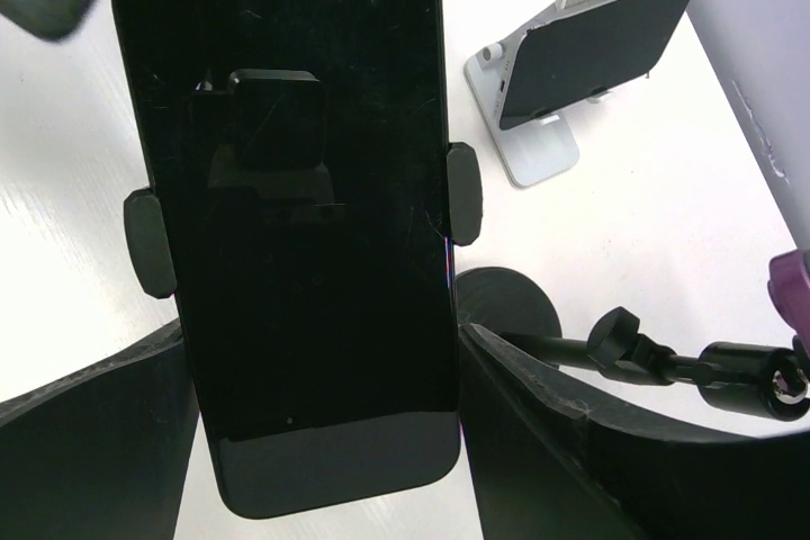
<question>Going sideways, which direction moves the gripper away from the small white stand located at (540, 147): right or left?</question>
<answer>Left.</answer>
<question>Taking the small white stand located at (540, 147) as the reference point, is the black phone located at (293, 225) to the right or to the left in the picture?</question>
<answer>Left.</answer>
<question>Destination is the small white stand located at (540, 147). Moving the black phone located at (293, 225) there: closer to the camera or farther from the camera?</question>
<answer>Farther.</answer>
